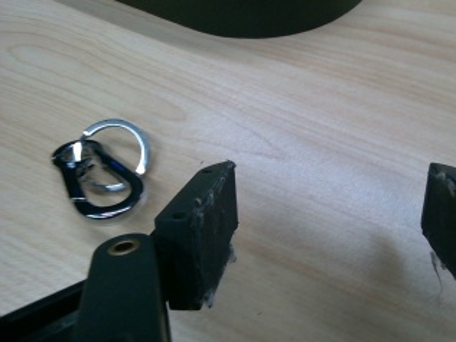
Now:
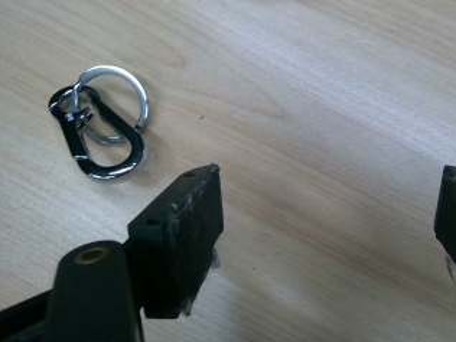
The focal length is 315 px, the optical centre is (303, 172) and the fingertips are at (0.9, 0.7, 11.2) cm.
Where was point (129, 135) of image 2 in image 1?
[129, 178]
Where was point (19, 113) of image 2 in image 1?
[19, 171]
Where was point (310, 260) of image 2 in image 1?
[318, 297]
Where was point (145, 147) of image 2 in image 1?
[144, 190]
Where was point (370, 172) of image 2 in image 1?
[365, 199]
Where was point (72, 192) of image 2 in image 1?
[62, 245]
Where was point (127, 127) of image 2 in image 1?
[128, 172]
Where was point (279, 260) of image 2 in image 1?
[286, 301]
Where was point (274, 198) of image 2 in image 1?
[277, 234]
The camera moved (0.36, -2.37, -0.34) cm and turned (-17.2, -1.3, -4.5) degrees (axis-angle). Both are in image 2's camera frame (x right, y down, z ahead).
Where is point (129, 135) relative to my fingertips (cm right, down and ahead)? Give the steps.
In image 1: (129, 178)
Lens distortion: small
Without the rotation = (129, 178) rotated by (17.2, 1.3, 4.5) degrees = (134, 67)
Shift in y = 67 - 135 = -68 px
Pixels from centre = 67 - 172 = -105 px
Depth = (focal length * move down - pixels from centre * move ahead) / shift = (315 * (-2.37) - (-105) * (-0.34)) / (-68) = (-746.55 - 35.7) / (-68) = -782.25 / (-68) = 11.5 cm
Right of the camera = (x - centre x) * depth / focal length = (129 - 303) * 11.5 / 315 = -6.4 cm
Down from the camera = (y - centre y) * depth / focal length = (135 - 172) * 11.5 / 315 = -1.4 cm
From the fingertips = (right, down, depth) - fingertips = (-6.4, -1.4, 11.5) - (0.9, 0.7, 11.2) = (-7.3, -2.1, 0.3) cm
If I closed now, would that point be between the fingertips? no
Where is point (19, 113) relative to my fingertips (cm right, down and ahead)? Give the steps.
In image 1: (19, 171)
Lens distortion: small
Without the rotation = (19, 171) rotated by (17.2, 1.3, 4.5) degrees = (20, 51)
Shift in y = 51 - 113 = -62 px
Pixels from centre = 51 - 172 = -121 px
Depth = (focal length * move down - pixels from centre * move ahead) / shift = (315 * (-2.37) - (-121) * (-0.34)) / (-62) = (-746.55 - 41.14) / (-62) = -787.69 / (-62) = 12.7 cm
Right of the camera: about -11.6 cm
Down from the camera: about -2.4 cm
From the fingertips = (right, down, depth) - fingertips = (-11.6, -2.4, 12.7) - (0.9, 0.7, 11.2) = (-12.5, -3.1, 1.5) cm
If I closed now, would that point be between the fingertips? no
